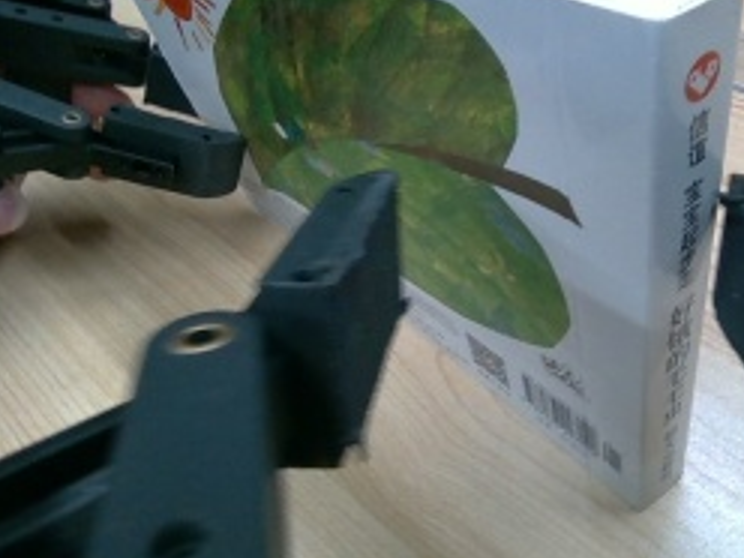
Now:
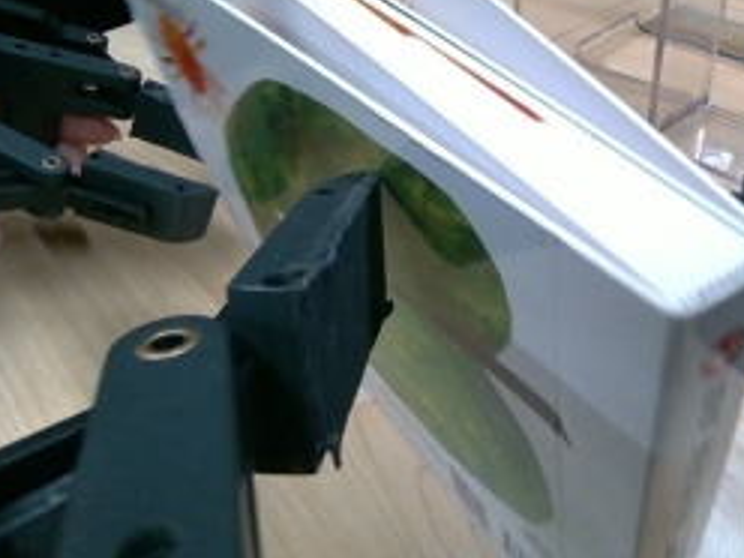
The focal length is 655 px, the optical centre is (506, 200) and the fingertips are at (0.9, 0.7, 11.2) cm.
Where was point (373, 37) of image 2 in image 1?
out of view
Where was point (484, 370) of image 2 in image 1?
[495, 188]
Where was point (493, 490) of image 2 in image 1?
[509, 331]
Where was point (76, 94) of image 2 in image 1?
[84, 60]
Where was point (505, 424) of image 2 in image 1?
[519, 240]
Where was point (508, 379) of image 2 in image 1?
[518, 185]
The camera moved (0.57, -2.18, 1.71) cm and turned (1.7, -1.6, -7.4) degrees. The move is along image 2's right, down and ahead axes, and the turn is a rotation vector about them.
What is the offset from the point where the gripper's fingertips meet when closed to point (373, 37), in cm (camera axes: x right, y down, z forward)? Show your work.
Match in image 1: out of view, so can't triangulate
Estimated depth ≈ 10.2 cm
Right of the camera = (x − centre x) × depth ÷ focal length = (373 − 506) × 10.2 ÷ 655 = -2.1 cm
Down from the camera = (y − centre y) × depth ÷ focal length = (37 − 200) × 10.2 ÷ 655 = -2.5 cm
Offset = (right, down, depth) − fingertips = (-2.1, -2.5, 10.2) − (0.9, 0.7, 11.2) = (-3.0, -3.2, -1.0) cm
Is that point where the fingertips would close? no
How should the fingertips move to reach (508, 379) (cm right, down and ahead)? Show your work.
Match in image 1: (518, 185)
Lens distortion: small
Without the rotation = (518, 185) rotated by (-1.7, 1.6, 7.4) degrees = (537, 207)
Parallax in y = 207 − 379 = -172 px
Pixels from centre = 207 − 200 = 7 px
Depth = (focal length × move down − pixels from centre × move ahead) ÷ parallax = (655 × (-2.18) − 7 × 1.71) ÷ (-172) = (-1427.9 − 11.97) ÷ (-172) = -1439.87 ÷ (-172) = 8.4 cm
Right of the camera = (x − centre x) × depth ÷ focal length = (508 − 506) × 8.4 ÷ 655 = 0.0 cm
Down from the camera = (y − centre y) × depth ÷ focal length = (379 − 200) × 8.4 ÷ 655 = 2.3 cm
Offset = (right, down, depth) − fingertips = (0.0, 2.3, 8.4) − (0.9, 0.7, 11.2) = (-0.9, 1.6, -2.8) cm
Is that point where the fingertips would close? maybe
